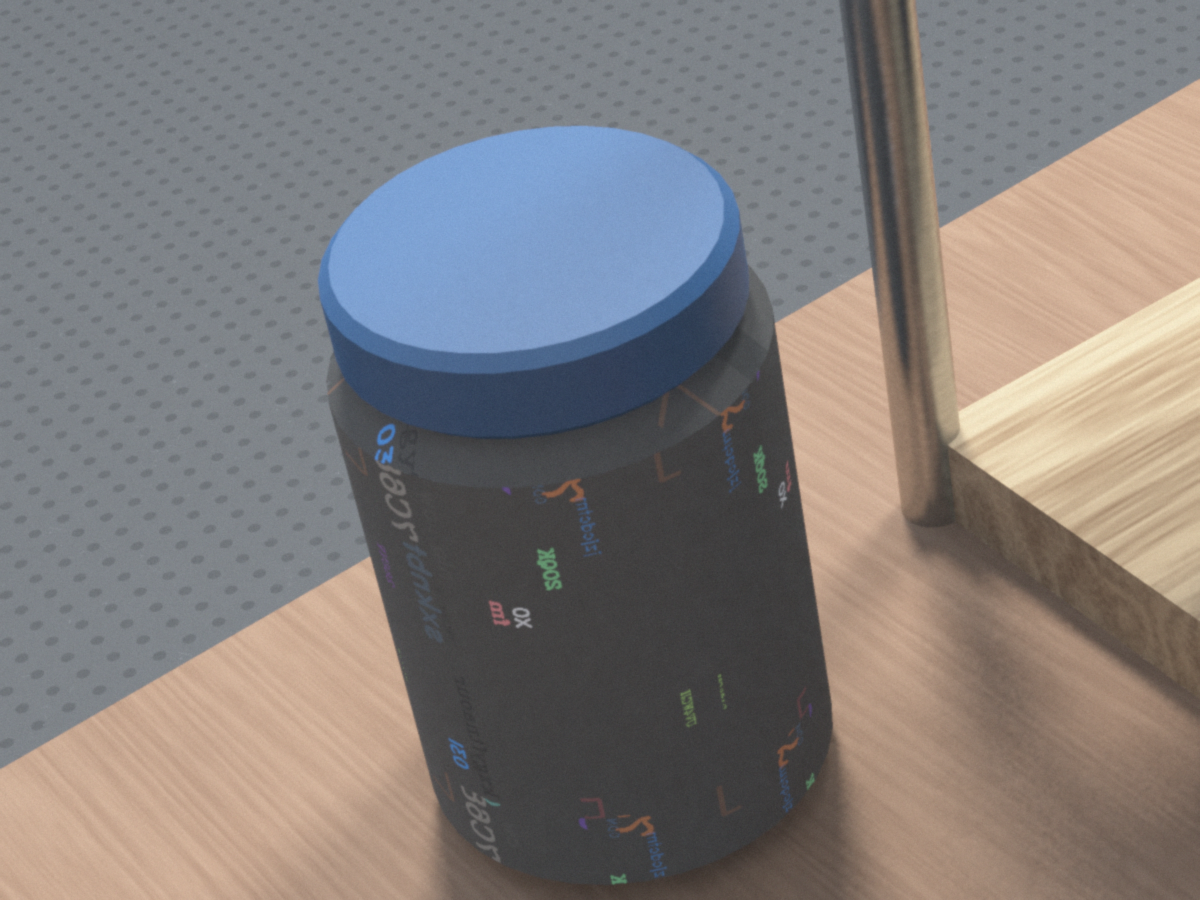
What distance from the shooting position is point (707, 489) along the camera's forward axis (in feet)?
1.345

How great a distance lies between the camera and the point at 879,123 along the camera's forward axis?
18.21 inches

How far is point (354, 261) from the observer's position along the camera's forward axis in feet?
1.363

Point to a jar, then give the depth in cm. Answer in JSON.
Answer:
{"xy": [580, 500], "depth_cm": 40.2}

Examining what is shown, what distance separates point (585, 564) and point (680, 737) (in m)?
0.038

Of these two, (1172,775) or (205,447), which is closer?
(1172,775)

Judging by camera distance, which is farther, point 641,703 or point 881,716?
point 881,716

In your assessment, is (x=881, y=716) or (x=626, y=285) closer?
(x=626, y=285)

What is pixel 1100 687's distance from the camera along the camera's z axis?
0.474 m

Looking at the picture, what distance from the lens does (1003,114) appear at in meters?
1.790

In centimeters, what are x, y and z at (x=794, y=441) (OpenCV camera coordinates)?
(3.7, -0.2, 54.0)

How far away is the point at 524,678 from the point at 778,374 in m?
0.059

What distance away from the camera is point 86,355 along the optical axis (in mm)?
1740

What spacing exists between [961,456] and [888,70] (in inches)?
3.07

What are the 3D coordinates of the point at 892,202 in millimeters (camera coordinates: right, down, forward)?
(48, -41, 472)

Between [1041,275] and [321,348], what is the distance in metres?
1.165

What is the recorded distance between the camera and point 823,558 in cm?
51.2

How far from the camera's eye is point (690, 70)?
6.216ft
